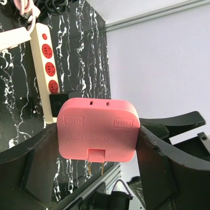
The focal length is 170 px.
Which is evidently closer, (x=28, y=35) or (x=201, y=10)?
(x=28, y=35)

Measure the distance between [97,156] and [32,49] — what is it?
1.204 feet

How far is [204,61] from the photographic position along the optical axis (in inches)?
29.78

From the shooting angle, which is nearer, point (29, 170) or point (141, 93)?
point (29, 170)

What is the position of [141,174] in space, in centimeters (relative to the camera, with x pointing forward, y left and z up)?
(12.3, -2.6, -5.0)

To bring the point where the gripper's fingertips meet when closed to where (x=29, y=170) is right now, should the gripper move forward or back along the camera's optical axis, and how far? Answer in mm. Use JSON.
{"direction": "back", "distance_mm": 70}

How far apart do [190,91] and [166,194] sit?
79.6cm

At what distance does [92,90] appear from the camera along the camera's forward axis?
691 mm

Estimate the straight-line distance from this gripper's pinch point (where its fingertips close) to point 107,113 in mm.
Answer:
28

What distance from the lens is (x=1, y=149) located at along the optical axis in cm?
32.6

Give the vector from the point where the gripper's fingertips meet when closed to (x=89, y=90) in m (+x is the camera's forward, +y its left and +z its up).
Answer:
(0.526, 0.054, 0.078)

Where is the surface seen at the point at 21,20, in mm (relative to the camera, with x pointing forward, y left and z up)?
(391, 196, 198)

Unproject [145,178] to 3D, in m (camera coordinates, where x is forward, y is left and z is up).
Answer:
(0.112, -0.026, -0.048)

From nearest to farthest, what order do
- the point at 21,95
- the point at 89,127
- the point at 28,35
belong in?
the point at 89,127, the point at 28,35, the point at 21,95

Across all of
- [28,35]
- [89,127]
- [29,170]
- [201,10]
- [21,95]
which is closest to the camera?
[29,170]

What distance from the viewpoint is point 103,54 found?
0.827 m

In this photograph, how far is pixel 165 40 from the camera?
2.679 ft

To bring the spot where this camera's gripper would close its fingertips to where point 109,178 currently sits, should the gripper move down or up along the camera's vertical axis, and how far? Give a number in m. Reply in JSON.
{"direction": "down", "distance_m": 0.320}

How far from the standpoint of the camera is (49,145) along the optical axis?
0.359ft

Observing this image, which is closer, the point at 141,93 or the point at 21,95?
the point at 21,95

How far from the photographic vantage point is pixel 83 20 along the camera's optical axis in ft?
2.201

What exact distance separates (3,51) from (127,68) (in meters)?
0.640

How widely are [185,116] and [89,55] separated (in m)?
0.540

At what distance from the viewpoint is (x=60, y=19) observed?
53.1 cm

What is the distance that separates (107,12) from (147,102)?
0.474 meters

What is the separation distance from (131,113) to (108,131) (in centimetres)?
2.3

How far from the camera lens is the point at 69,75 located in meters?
0.553
